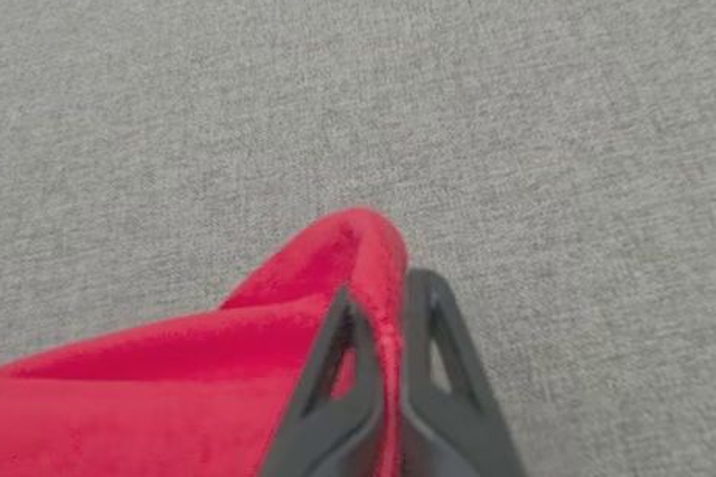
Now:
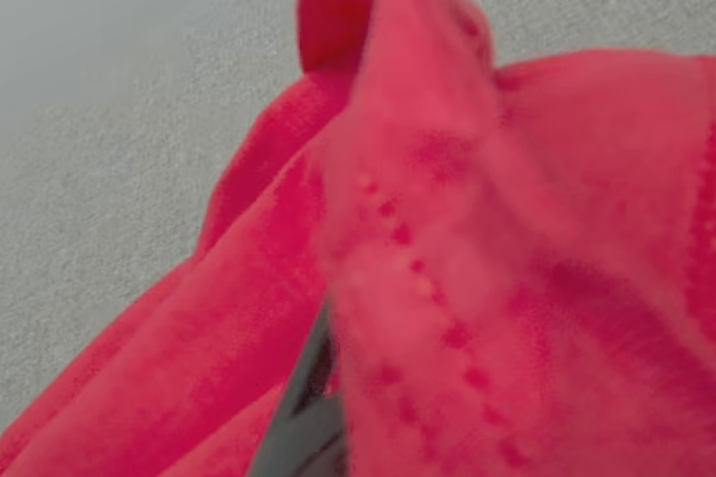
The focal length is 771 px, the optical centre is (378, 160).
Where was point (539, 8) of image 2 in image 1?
[480, 60]
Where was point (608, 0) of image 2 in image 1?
[564, 77]
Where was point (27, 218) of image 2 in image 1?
out of view
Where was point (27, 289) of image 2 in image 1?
out of view
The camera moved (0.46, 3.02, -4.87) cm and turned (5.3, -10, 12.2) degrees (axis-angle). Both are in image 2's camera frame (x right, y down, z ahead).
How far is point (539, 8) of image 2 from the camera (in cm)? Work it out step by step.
Same point in image 1: (480, 60)
Lens distortion: small
With the camera's turn undone = (480, 60) rotated by (-5.3, 10, -12.2) degrees = (602, 95)
Parallax in y = 95 − 8 = 87 px
Pixels from centre = 95 − 160 = -65 px
Depth = (focal length × move down − pixels from centre × move ahead) / parallax = (771 × 3.02 − (-65) × (-4.87)) / 87 = (2328.42 − 316.55) / 87 = 2011.87 / 87 = 23.1 cm
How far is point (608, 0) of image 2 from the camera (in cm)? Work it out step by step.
Same point in image 1: (564, 77)
Lens distortion: small
With the camera's turn undone = (564, 77) rotated by (-5.3, 10, -12.2) degrees = (695, 92)
Parallax in y = 92 − 0 = 92 px
Pixels from centre = 92 − 160 = -68 px
Depth = (focal length × move down − pixels from centre × move ahead) / parallax = (771 × 3.02 − (-68) × (-4.87)) / 92 = (2328.42 − 331.16) / 92 = 1997.26 / 92 = 21.7 cm
